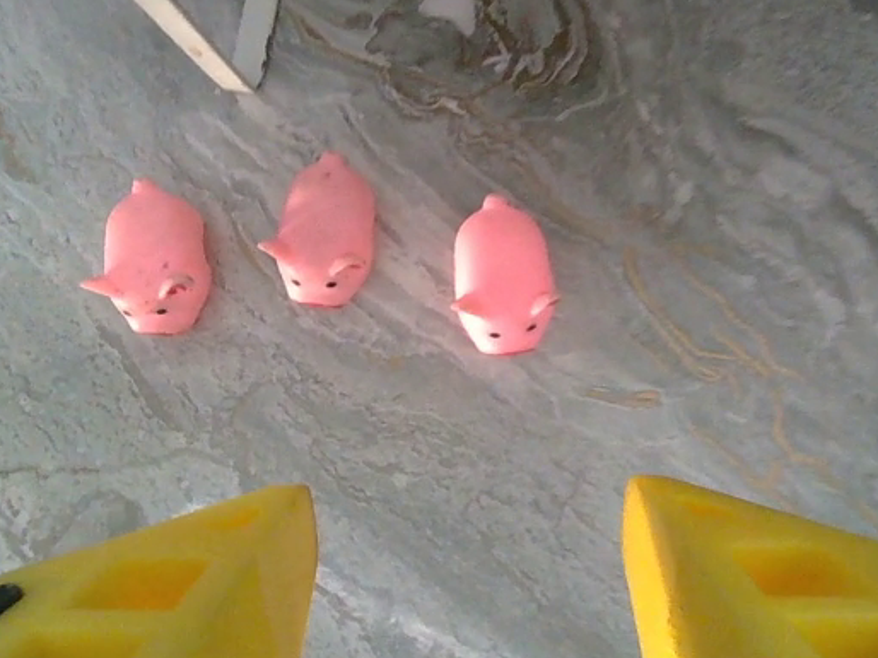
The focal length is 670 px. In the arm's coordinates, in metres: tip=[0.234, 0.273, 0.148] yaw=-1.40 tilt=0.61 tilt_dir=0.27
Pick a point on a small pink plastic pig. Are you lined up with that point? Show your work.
Small pink plastic pig: at (158, 276)
Going straight down, the gripper lands at: (495, 431)
Error right in the image ≈ -0.103 m
Error up in the image ≈ 0.051 m
Image right, in the arm's axes = (cos(yaw), sin(yaw)) = (cos(-1.40), sin(-1.40)) = (0.170, -0.985)
Image up, in the arm's axes = (-sin(yaw), cos(yaw)) = (0.985, 0.170)
Move = error right · image right + error up · image up = -0.103 · (0.170, -0.985) + 0.051 · (0.985, 0.170) = (0.033, 0.110) m
Goal = tip + move = (0.234, 0.273) + (0.033, 0.110) = (0.267, 0.383) m
Length of the move = √(0.033² + 0.110²) = 0.115 m
Lined up (within 0.02 m)? 0.115 ≥ 0.02, so no
